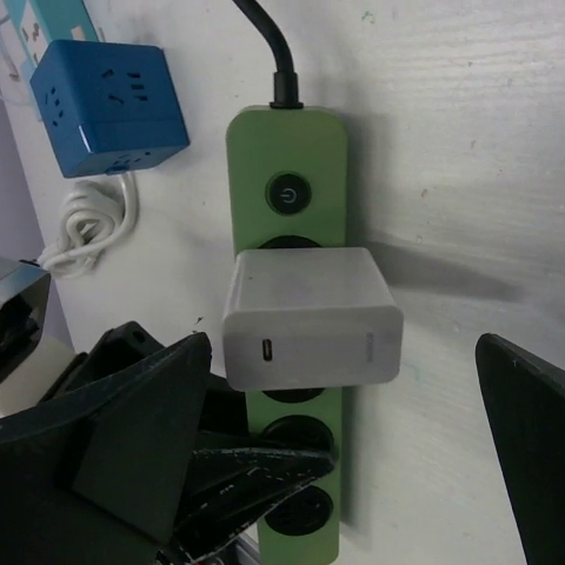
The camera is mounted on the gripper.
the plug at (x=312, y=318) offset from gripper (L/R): left: 1 centimeter
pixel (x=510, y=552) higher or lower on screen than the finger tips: lower
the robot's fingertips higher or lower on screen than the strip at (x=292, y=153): lower
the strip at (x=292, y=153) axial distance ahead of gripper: 7 centimeters
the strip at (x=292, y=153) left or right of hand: left
